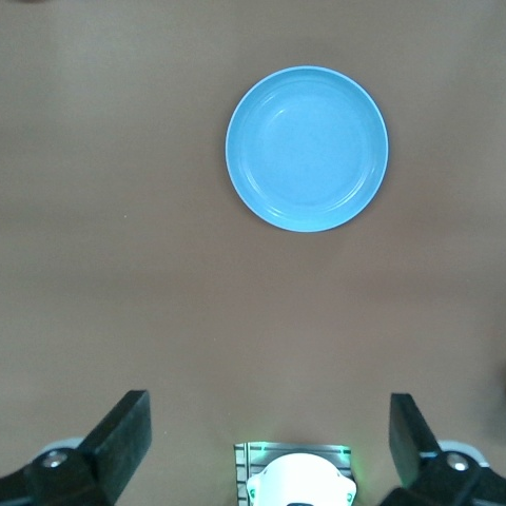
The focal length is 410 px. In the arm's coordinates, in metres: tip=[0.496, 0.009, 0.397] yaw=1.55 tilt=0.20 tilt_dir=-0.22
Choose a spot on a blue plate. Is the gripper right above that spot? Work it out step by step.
Blue plate: at (308, 149)
Going straight down, the gripper lands at: (301, 207)
Offset right in the picture ≈ 0.008 m
Offset up in the picture ≈ 0.074 m
Picture right, in the arm's axes = (cos(yaw), sin(yaw)) = (cos(1.55), sin(1.55)) = (0.021, 1.000)
Picture up, in the arm's axes = (-sin(yaw), cos(yaw)) = (-1.000, 0.021)
Move = offset right × picture right + offset up × picture up = 0.008 × (0.021, 1.000) + 0.074 × (-1.000, 0.021) = (-0.074, 0.010) m
Target = tip + move = (0.496, 0.009) + (-0.074, 0.010) = (0.422, 0.019) m
Distance to move = √((-0.074)² + 0.010²) = 0.075 m
Lined up (within 0.02 m)? 0.075 ≥ 0.02, so no
